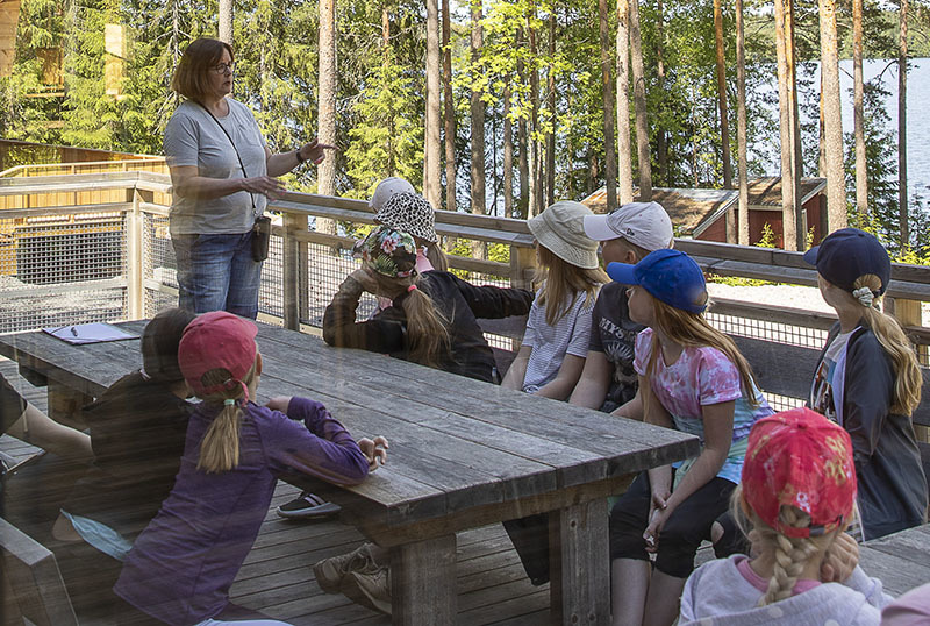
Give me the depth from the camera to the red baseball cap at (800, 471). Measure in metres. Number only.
2.91
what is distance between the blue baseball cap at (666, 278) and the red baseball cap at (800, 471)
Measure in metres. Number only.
1.27
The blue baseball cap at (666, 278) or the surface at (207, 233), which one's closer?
surface at (207, 233)
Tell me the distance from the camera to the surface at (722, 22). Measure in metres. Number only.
3.91
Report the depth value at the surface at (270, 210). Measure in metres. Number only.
3.25
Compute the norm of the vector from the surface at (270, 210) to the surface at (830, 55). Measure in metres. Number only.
1.88
